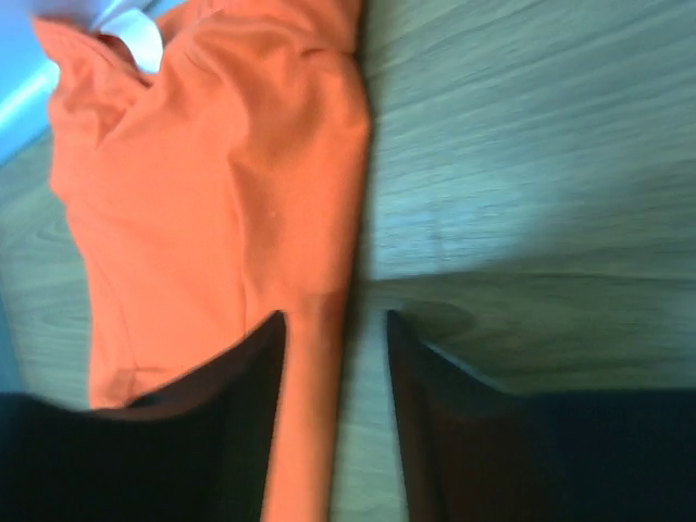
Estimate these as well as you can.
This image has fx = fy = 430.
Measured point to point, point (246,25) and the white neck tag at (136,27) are 8.4 centimeters apart.
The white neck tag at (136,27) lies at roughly 20.0 centimeters from the camera.
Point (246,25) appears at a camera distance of 15.2 centimeters.
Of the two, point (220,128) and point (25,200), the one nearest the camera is point (220,128).
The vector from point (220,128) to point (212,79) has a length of 1.9 centimeters.
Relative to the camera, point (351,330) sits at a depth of 17.1 centimeters.
